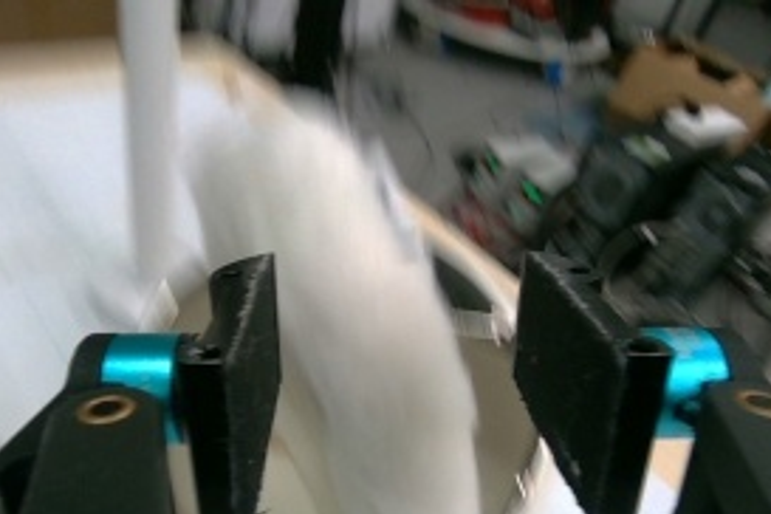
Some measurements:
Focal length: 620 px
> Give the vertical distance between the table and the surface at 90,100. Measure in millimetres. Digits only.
0
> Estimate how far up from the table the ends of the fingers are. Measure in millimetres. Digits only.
141
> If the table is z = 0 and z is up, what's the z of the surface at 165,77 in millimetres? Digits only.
123
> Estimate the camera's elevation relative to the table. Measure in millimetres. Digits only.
222
